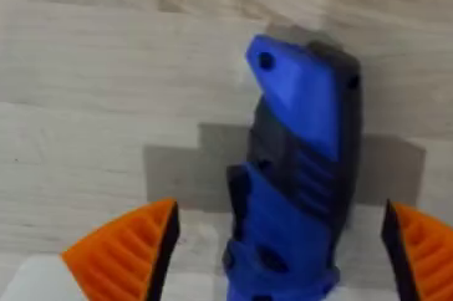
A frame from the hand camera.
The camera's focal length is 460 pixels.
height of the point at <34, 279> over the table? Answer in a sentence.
Measured up from the table, the point at <34, 279> is at 123 mm.
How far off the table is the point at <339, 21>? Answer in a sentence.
The point at <339, 21> is 0 mm above the table.
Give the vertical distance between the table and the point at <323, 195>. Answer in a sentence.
Measured up from the table, the point at <323, 195> is at 36 mm.
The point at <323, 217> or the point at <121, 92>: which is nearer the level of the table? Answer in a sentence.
Of the point at <323, 217> and the point at <121, 92>, the point at <121, 92> is lower.
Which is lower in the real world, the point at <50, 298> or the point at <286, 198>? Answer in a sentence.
The one that's lower is the point at <286, 198>.
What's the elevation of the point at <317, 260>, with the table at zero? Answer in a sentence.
Relative to the table, the height of the point at <317, 260> is 36 mm.
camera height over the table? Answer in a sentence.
The lens's height over the table is 200 mm.
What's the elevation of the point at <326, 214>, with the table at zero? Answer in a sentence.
Measured up from the table, the point at <326, 214> is at 36 mm.
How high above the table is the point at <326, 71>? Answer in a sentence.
The point at <326, 71> is 35 mm above the table.
